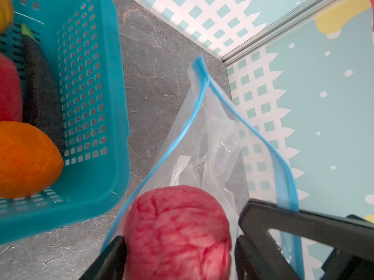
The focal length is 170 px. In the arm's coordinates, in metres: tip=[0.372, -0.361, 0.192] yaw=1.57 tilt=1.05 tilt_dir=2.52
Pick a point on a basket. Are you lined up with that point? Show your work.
Basket: pixel (89, 106)
Going straight down, the gripper lands at: (177, 247)
Gap right in the picture ≈ -0.024 m
Gap up in the picture ≈ 0.117 m
Picture right, in the arm's axes = (cos(yaw), sin(yaw)) = (cos(1.57), sin(1.57)) = (0.001, 1.000)
Picture up, in the arm's axes = (-sin(yaw), cos(yaw)) = (-1.000, 0.001)
Move = gap right × picture right + gap up × picture up = -0.024 × (0.001, 1.000) + 0.117 × (-1.000, 0.001) = (-0.117, -0.024) m
Goal = tip + move = (0.372, -0.361) + (-0.117, -0.024) = (0.255, -0.385) m
Distance to move = √((-0.117)² + (-0.024)²) = 0.119 m
Lined up (within 0.02 m)? 0.119 ≥ 0.02, so no
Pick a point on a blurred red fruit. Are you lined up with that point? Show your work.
Blurred red fruit: pixel (177, 244)
Going straight down, the gripper lands at: (177, 247)
Gap right in the picture ≈ -0.012 m
Gap up in the picture ≈ 0.004 m
Picture right, in the arm's axes = (cos(yaw), sin(yaw)) = (cos(1.57), sin(1.57)) = (0.001, 1.000)
Picture up, in the arm's axes = (-sin(yaw), cos(yaw)) = (-1.000, 0.001)
Move = gap right × picture right + gap up × picture up = -0.012 × (0.001, 1.000) + 0.004 × (-1.000, 0.001) = (-0.004, -0.012) m
Goal = tip + move = (0.372, -0.361) + (-0.004, -0.012) = (0.368, -0.373) m
Distance to move = √((-0.004)² + (-0.012)²) = 0.013 m
Lined up (within 0.02 m)? 0.013 < 0.02, so yes
